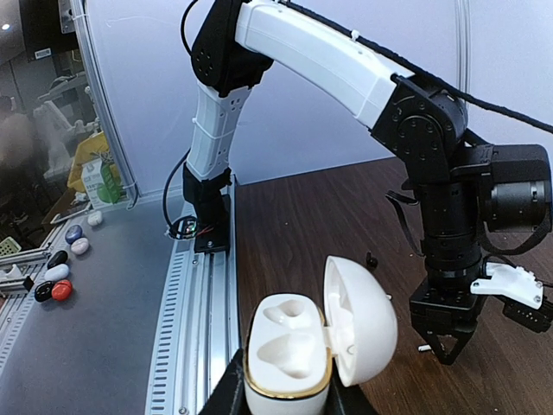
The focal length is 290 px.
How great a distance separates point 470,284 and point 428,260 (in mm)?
48

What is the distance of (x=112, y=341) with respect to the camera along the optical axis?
36.9 cm

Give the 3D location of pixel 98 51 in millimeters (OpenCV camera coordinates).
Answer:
(-449, -380, 557)

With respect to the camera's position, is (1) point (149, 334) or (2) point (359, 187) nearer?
(1) point (149, 334)

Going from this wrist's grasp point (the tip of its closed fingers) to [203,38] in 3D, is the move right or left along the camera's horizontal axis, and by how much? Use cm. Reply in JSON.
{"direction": "left", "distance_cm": 9.1}

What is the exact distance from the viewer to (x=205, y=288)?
453 mm

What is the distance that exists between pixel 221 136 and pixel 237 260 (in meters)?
0.216

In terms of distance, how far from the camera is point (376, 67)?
20.5cm

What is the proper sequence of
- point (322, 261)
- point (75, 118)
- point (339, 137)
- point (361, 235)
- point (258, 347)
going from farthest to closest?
point (75, 118) > point (339, 137) > point (361, 235) > point (322, 261) > point (258, 347)

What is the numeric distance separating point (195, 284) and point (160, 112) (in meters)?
0.447

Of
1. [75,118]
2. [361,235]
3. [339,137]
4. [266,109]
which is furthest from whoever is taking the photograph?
[75,118]

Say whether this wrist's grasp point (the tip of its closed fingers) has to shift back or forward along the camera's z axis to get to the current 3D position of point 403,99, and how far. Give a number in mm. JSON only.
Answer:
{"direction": "forward", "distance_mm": 106}

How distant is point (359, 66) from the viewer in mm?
212

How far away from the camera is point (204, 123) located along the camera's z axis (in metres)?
0.414

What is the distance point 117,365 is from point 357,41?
0.492 metres

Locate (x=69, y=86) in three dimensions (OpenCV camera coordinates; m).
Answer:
(-0.625, -0.352, 0.661)

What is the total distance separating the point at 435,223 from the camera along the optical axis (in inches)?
9.13

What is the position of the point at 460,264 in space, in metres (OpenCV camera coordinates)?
(0.161, 0.052, 0.225)

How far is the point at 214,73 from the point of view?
1.021 feet

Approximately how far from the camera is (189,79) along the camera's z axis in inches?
25.12

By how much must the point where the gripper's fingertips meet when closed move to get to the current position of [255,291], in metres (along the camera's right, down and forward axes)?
(-0.041, 0.078, 0.345)

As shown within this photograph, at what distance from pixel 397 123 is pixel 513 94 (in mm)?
645

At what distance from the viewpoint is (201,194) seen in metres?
0.527

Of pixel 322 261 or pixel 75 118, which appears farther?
pixel 75 118

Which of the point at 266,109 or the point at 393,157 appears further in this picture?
the point at 393,157

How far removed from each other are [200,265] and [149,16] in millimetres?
574

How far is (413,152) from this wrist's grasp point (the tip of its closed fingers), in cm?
18.2
